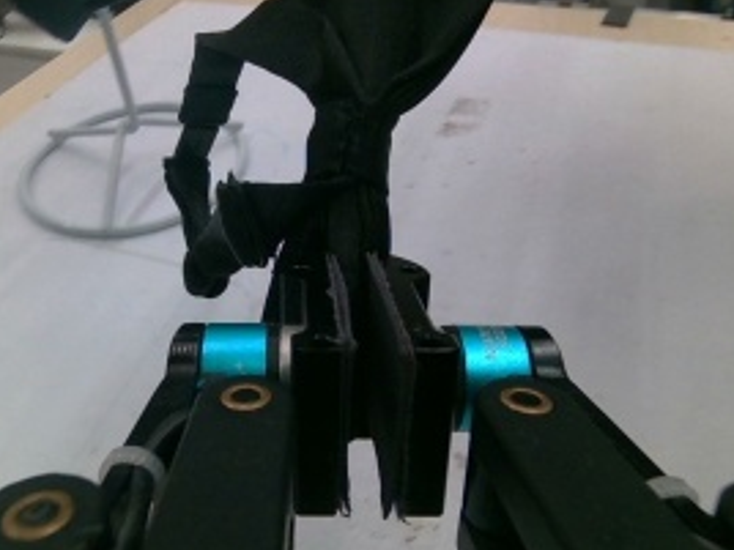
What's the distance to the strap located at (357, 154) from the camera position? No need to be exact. Somewhere near 10 centimeters.
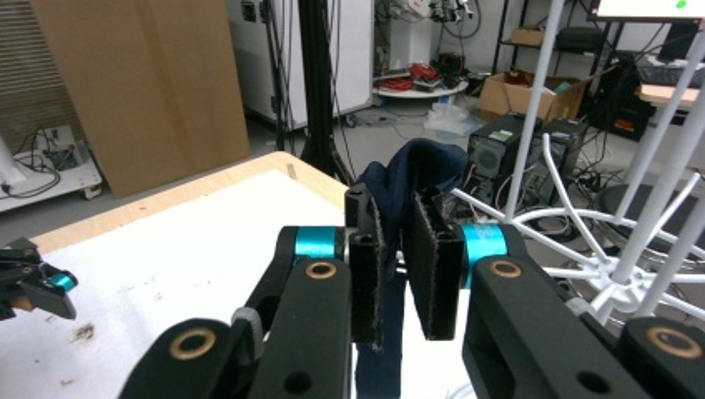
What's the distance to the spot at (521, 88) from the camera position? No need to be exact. Somewhere near 231 centimeters.
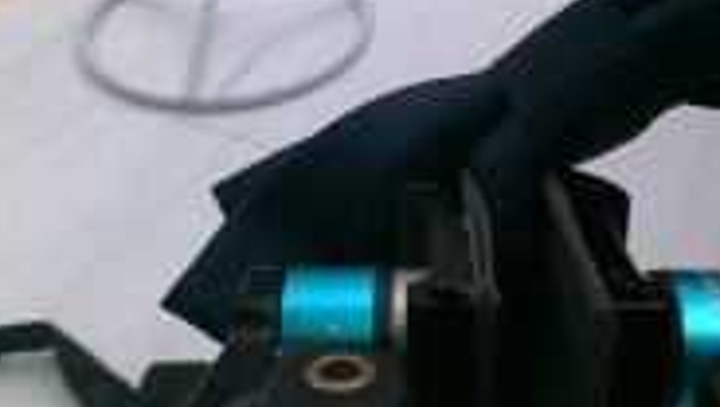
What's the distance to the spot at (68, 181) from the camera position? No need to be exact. Somewhere near 33 centimeters.
